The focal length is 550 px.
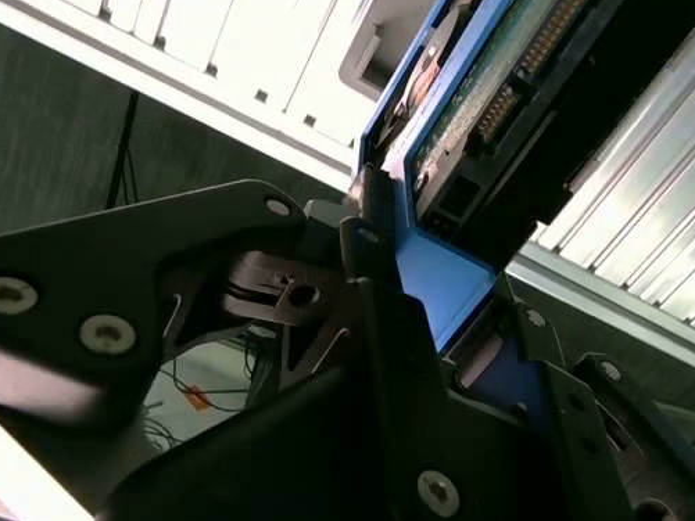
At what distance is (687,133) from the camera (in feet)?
1.340

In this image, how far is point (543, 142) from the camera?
11.4 cm

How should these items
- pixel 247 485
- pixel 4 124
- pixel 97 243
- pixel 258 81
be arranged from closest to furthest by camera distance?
pixel 247 485, pixel 97 243, pixel 258 81, pixel 4 124

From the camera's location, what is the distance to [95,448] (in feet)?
0.228

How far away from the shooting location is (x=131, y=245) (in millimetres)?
85

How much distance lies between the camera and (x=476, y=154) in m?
0.119

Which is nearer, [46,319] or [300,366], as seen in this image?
[46,319]

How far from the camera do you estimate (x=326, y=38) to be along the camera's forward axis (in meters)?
0.394

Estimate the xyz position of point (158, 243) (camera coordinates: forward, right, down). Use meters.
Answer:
(0.088, -0.029, -0.003)

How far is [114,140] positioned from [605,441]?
141.4cm

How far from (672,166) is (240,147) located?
1.037m

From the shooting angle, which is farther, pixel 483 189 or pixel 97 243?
pixel 483 189

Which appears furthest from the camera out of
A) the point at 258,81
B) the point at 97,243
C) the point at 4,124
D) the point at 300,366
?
the point at 4,124

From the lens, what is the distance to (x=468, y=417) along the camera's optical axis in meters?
0.084

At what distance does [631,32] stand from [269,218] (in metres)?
0.077

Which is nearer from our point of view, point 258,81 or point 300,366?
point 300,366

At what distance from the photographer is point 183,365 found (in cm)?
147.9

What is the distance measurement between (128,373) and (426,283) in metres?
0.078

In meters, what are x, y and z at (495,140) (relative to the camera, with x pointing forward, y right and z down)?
(0.117, 0.032, -0.026)

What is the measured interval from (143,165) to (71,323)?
137.3 cm

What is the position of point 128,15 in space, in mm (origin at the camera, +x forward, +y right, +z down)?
(396, -153, -172)

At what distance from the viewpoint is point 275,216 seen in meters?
0.107

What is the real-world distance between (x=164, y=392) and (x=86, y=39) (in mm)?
1284
